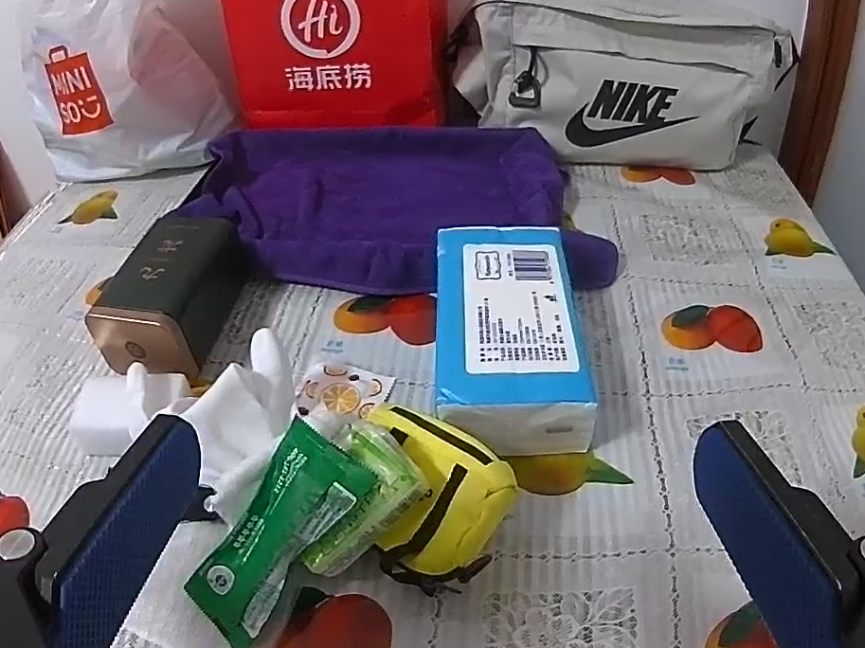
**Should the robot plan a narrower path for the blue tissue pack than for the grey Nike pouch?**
Yes

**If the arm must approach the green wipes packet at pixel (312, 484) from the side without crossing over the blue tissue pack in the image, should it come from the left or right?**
Left

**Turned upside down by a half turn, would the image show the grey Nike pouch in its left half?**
Yes

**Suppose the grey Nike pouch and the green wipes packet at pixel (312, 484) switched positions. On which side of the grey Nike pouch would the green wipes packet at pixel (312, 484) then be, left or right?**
Right

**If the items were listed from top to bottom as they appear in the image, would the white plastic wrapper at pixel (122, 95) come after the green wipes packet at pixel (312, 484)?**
No

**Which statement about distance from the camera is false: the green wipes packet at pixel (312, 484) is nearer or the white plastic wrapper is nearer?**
The white plastic wrapper is nearer

